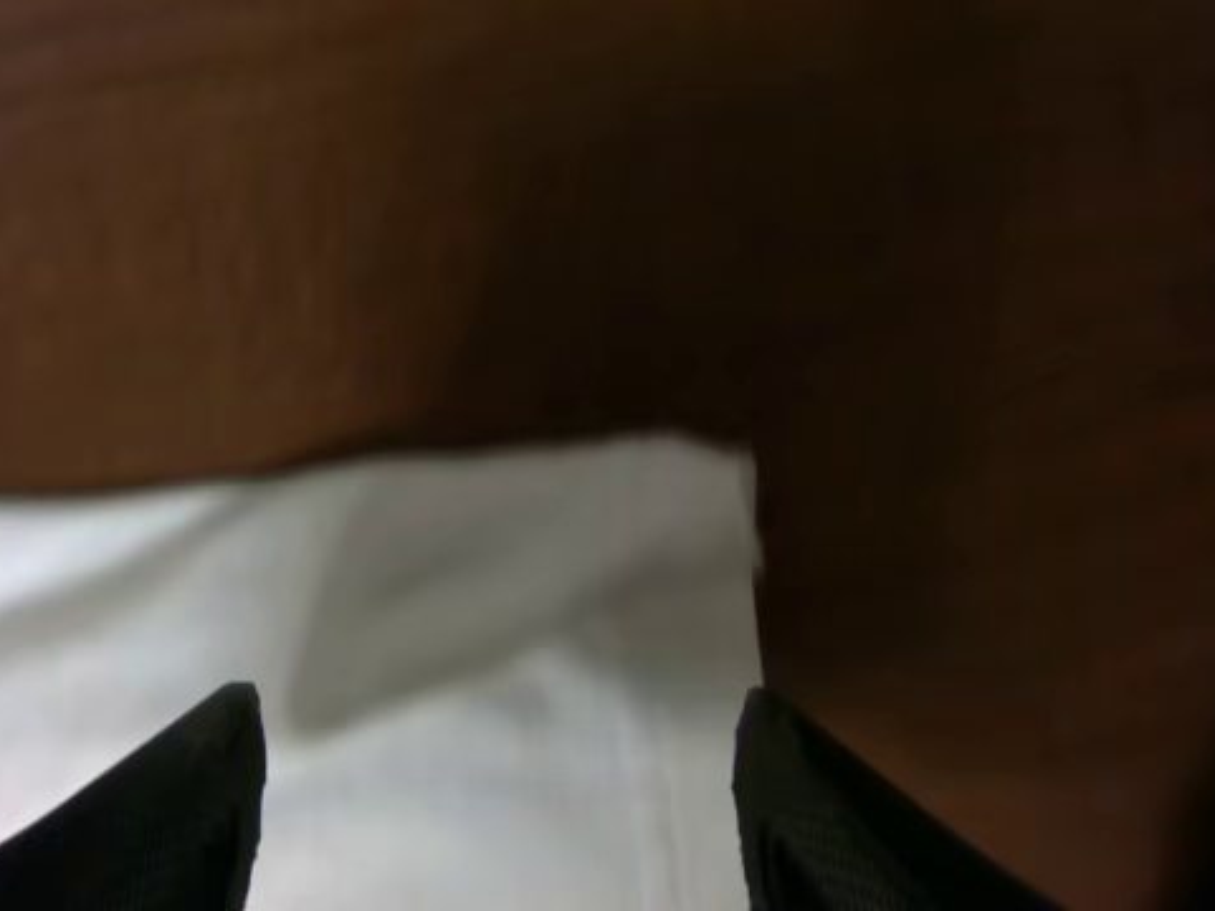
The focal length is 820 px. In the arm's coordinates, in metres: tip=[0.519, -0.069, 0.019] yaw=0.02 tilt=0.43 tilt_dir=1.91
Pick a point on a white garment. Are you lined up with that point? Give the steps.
White garment: pixel (477, 611)
Going straight down, the gripper lands at: (525, 686)
Error right in the picture ≈ -0.007 m
Error up in the picture ≈ 0.011 m
Picture right, in the arm's axes = (cos(yaw), sin(yaw)) = (cos(0.02), sin(0.02)) = (1.000, 0.020)
Picture up, in the arm's axes = (-sin(yaw), cos(yaw)) = (-0.020, 1.000)
Move = error right × picture right + error up × picture up = -0.007 × (1.000, 0.020) + 0.011 × (-0.020, 1.000) = (-0.007, 0.011) m
New position = tip + move = (0.519, -0.069) + (-0.007, 0.011) = (0.512, -0.058) m
Length of the move = √((-0.007)² + 0.011²) = 0.013 m
Lined up (within 0.02 m)? 0.013 < 0.02, so yes
